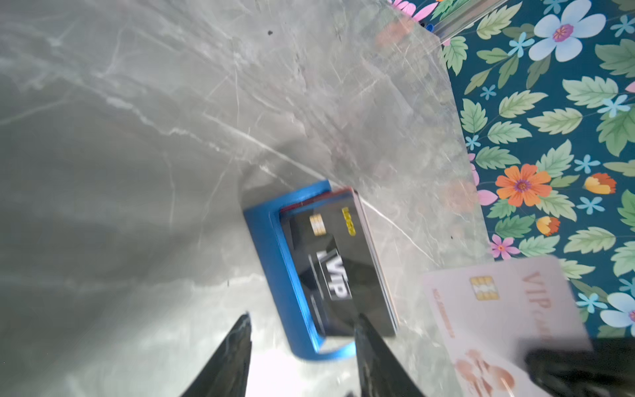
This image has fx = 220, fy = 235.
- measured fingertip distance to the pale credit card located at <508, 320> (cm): 9.0
